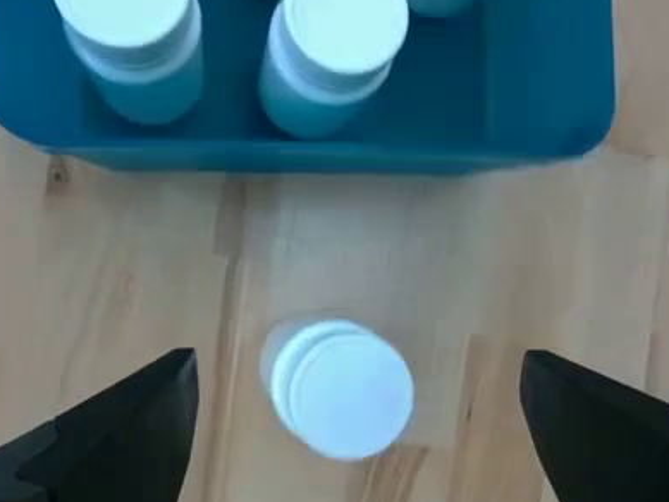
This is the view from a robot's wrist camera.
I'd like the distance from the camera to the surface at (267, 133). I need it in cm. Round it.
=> 24 centimetres from the camera.
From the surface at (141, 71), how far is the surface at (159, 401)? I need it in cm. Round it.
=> Somewhere around 13 centimetres.
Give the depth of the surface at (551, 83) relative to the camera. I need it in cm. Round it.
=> Estimated at 21 centimetres.
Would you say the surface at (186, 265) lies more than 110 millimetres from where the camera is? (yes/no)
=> yes
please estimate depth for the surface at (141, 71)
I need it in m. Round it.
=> The depth is 0.17 metres.
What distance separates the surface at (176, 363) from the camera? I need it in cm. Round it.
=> That's 10 centimetres.
